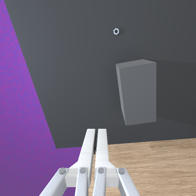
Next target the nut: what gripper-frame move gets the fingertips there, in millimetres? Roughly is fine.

Right: 33 mm, up: 121 mm, forward: 147 mm.

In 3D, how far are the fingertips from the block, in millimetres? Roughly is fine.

103 mm.

